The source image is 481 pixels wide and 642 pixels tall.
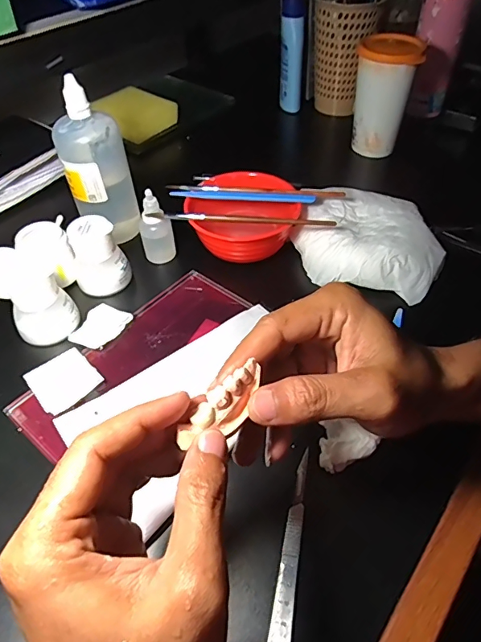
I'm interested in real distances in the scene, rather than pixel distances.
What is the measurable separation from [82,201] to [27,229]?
59 millimetres

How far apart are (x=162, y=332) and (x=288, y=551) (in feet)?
0.64

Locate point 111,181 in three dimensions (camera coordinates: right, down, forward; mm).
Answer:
(-121, -132, 433)

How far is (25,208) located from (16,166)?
0.207 ft

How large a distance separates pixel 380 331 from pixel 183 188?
28.8 cm

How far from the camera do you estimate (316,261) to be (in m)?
0.42

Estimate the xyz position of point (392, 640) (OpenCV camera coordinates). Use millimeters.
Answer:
(83, 173, 246)

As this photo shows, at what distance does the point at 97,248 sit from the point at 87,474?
0.860 feet

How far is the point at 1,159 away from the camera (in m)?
0.55

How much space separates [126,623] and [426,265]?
366mm

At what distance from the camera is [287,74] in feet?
2.09

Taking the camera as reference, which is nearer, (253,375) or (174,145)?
(253,375)

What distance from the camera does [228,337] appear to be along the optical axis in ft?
1.26

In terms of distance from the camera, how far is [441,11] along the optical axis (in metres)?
0.55

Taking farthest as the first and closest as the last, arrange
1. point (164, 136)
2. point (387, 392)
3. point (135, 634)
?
point (164, 136), point (387, 392), point (135, 634)

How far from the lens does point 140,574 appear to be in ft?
0.57

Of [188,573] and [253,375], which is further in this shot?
[253,375]

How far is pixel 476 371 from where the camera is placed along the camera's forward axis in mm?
259

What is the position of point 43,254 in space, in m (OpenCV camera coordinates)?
(-0.177, -0.060, 0.417)

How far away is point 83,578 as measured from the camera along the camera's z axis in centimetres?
16.5

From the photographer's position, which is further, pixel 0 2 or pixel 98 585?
pixel 0 2

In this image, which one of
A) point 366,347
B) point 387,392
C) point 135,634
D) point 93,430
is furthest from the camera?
point 366,347

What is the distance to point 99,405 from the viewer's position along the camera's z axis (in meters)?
0.34
